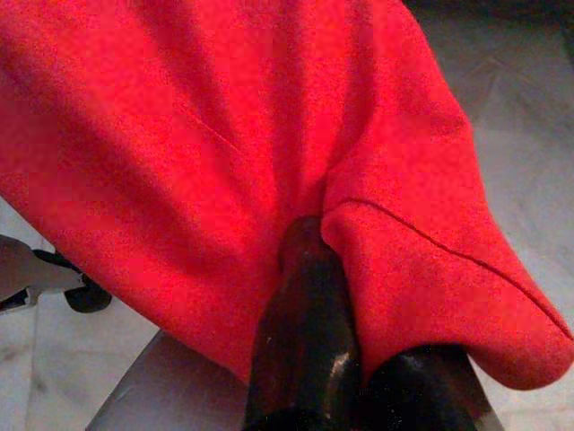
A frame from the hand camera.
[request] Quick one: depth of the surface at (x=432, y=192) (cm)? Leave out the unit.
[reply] 8
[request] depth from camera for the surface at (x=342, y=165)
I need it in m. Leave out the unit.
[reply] 0.09
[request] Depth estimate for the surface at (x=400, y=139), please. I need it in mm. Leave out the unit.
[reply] 96
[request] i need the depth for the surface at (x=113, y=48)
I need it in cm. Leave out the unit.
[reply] 9
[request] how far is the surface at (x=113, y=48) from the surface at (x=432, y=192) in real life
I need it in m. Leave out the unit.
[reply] 0.09
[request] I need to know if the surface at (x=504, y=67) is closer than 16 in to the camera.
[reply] no
